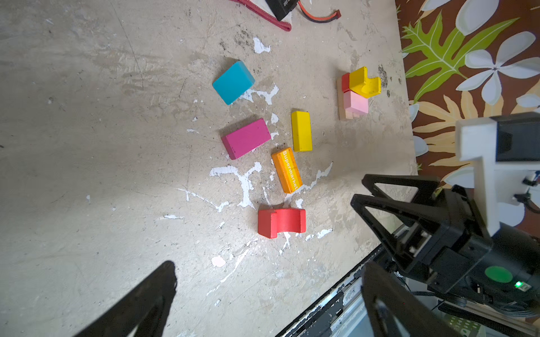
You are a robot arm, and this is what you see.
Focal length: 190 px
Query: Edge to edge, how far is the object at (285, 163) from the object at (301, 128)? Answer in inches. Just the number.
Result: 0.6
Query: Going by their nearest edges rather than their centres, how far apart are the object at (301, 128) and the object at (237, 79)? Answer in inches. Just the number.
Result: 3.2
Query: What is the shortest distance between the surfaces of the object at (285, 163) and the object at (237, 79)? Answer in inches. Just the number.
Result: 3.3
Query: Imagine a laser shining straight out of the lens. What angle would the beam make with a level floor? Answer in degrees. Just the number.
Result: 55
